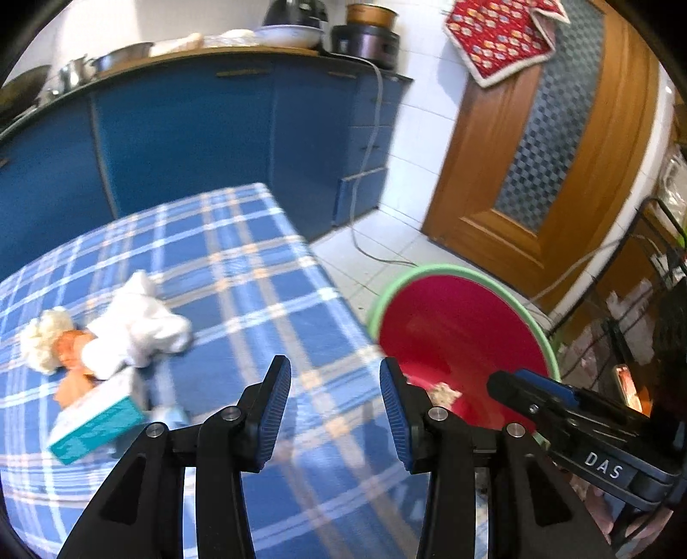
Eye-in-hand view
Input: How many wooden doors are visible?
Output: There is one wooden door.
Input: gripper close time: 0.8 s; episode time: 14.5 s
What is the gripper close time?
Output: 0.8 s
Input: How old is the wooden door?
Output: I can't tell the door's age from a photo.
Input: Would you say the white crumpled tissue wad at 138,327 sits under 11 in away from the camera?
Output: Yes
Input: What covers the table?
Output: The table is covered with a blue plaid tablecloth.
